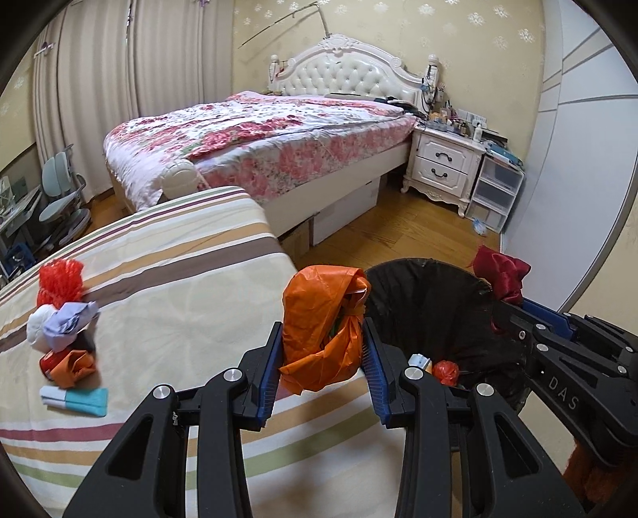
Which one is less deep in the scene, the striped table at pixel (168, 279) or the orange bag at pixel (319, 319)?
orange bag
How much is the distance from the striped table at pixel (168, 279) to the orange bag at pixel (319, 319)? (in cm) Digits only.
17.8
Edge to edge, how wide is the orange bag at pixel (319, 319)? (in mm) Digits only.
34
